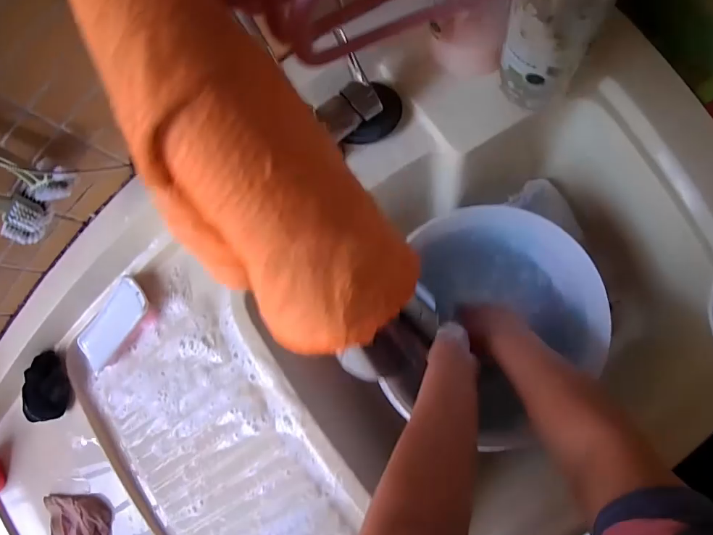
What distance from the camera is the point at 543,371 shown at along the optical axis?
1.345ft

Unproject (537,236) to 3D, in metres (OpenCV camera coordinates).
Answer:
(0.214, -0.040, 0.504)

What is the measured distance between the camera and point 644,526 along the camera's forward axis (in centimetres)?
19.7

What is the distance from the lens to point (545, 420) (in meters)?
0.360

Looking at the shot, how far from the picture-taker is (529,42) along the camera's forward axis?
1.089 feet

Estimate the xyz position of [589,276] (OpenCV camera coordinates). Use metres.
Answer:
(0.254, 0.006, 0.444)

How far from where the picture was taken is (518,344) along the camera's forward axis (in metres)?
0.461

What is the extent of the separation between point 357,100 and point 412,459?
33.8 centimetres

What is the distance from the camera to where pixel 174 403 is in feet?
1.653

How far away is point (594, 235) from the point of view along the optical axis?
0.584 meters

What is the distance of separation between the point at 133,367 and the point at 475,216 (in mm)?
480

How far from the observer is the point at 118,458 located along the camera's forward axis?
51.0 cm

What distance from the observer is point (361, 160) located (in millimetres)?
472

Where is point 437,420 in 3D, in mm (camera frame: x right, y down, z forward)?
(71, 136, 378)
